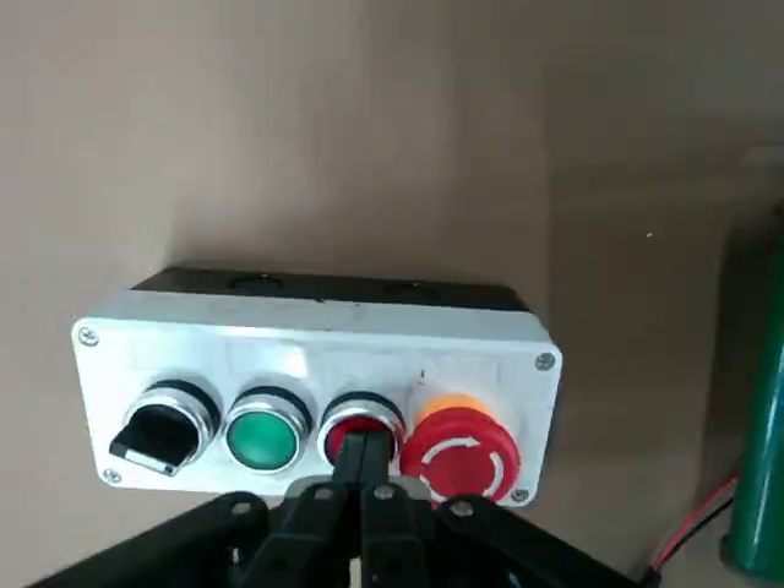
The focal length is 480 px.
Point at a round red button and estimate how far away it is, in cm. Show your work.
Location: (458, 450)
Edge pixels: (421, 422), (504, 495)
Size in pixels = sqrt((504 - 421)^2 + (495 - 422)^2) = 111 px
True size ≈ 3.7 cm
Distance from the camera = focal length * true size / size in pixels = 480 * 3.7 / 111 = 16.0 cm
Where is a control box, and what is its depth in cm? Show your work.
Location: (227, 380)
Edge pixels: (78, 373), (554, 400)
Size in pixels = sqrt((554 - 78)^2 + (400 - 373)^2) = 477 px
True size ≈ 16.9 cm
Distance from the camera = focal length * true size / size in pixels = 480 * 16.9 / 477 = 17.0 cm
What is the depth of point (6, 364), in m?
0.237
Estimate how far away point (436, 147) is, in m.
0.203
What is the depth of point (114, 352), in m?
0.164
